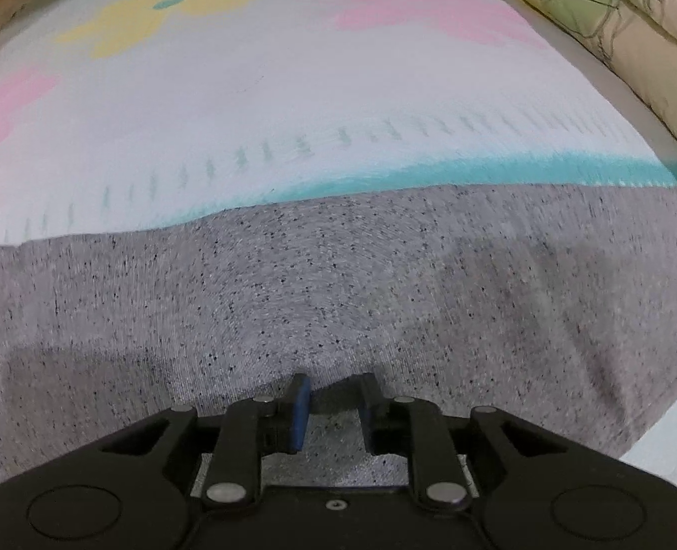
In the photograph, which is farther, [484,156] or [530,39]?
[530,39]

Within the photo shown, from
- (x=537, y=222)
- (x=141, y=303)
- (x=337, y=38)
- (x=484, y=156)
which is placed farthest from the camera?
(x=337, y=38)

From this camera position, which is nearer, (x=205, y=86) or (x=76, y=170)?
(x=76, y=170)

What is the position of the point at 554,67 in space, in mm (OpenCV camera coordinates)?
(271, -268, 357)

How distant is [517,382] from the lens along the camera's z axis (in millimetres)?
158

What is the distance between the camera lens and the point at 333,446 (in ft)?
0.47

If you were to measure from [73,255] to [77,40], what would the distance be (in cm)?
43.7

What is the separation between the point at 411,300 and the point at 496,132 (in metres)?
0.19

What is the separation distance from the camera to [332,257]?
0.593ft

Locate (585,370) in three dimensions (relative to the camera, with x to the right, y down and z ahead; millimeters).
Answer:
(134, 50, 164)

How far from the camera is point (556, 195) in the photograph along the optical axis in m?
0.21

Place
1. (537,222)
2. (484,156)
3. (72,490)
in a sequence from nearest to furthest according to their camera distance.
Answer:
(72,490) < (537,222) < (484,156)

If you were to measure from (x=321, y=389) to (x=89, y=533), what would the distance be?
118 millimetres

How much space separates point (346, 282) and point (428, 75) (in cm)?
24.7

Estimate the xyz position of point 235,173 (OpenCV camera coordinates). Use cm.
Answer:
(-6.7, -6.7, 23.1)

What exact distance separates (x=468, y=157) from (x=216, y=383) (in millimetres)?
225

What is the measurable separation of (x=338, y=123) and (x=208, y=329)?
179 millimetres

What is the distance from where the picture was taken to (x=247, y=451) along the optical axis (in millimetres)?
72

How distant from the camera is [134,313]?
0.538 ft

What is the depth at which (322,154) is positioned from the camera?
0.24m

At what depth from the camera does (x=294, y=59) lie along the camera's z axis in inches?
11.99

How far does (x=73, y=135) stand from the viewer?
0.816 ft

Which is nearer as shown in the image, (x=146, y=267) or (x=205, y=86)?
(x=146, y=267)
